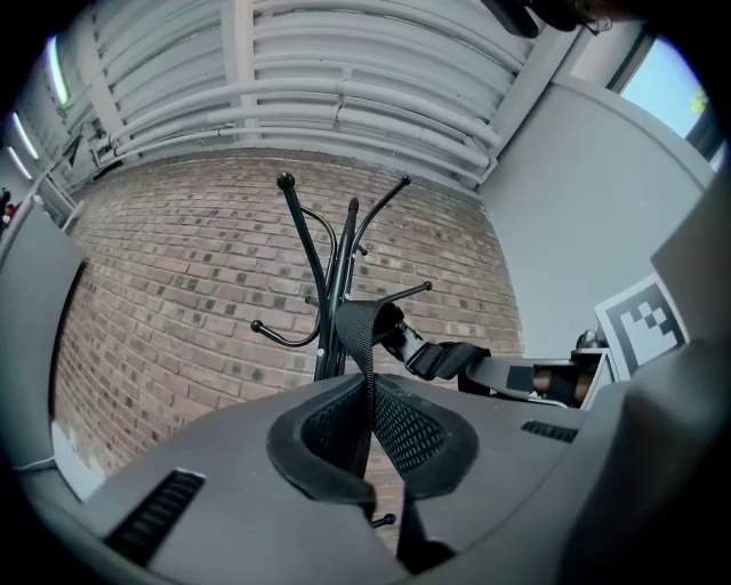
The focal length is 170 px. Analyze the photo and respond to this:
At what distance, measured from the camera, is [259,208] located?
0.661m

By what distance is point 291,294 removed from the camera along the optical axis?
547 millimetres

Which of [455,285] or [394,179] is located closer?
[455,285]

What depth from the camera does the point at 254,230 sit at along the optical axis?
61.3 centimetres

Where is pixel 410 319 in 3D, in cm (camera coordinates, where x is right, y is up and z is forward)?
(16.5, -10.2, 60.0)

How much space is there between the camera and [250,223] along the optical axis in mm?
622

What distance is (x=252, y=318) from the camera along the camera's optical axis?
489 millimetres

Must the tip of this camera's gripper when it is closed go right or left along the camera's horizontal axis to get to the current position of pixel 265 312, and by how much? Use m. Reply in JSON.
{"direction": "left", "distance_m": 0.323}

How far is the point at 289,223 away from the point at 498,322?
103.5cm

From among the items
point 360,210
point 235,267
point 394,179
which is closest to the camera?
point 235,267

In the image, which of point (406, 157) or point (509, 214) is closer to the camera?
point (509, 214)

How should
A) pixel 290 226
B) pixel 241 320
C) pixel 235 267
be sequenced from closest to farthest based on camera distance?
1. pixel 241 320
2. pixel 235 267
3. pixel 290 226

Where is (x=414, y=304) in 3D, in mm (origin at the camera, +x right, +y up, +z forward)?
(185, -51, 627)

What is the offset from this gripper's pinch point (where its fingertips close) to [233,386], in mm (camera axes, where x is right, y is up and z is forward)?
(-393, -229, 287)

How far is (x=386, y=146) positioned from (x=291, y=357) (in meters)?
1.200

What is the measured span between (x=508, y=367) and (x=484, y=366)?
24 mm

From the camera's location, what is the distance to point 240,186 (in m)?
0.697

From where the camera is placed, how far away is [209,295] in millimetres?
479

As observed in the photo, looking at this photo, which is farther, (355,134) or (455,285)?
(355,134)

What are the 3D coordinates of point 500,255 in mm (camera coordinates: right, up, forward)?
(843, 220, 892)

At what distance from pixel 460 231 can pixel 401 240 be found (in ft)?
1.382

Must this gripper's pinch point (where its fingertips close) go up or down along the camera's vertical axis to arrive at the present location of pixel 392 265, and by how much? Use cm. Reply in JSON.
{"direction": "up", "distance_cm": 15.4}

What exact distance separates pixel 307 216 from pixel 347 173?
434mm

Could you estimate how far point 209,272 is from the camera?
508mm

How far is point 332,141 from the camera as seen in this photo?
0.911 m

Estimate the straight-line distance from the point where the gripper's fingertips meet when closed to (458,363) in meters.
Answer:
0.091

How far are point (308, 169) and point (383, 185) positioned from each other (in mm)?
434
